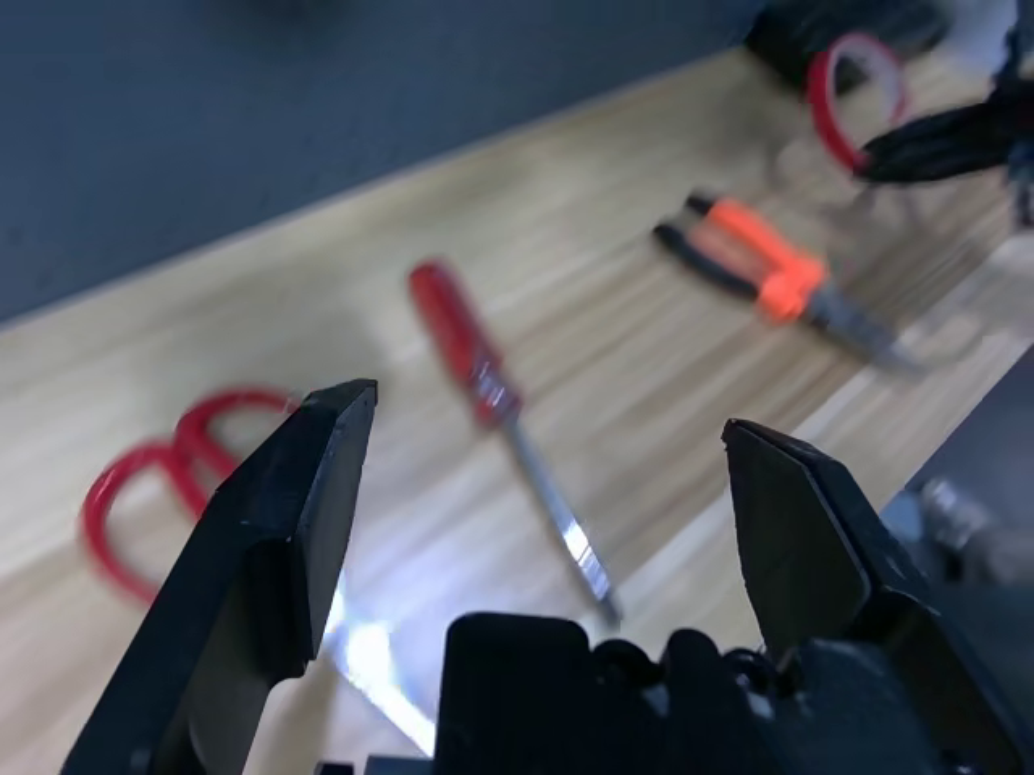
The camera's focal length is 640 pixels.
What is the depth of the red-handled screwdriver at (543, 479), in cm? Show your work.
Physical span ≈ 18.0 cm
Edge pixels: (419, 266), (618, 608)
Apparent span = √((618 - 419)² + (608 - 266)²) = 396 px
Depth = focal length · physical span / apparent span = 640 · 18.0 / 396 = 29.1 cm
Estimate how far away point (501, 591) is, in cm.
24.0
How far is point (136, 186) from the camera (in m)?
0.239
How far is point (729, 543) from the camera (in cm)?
25.9
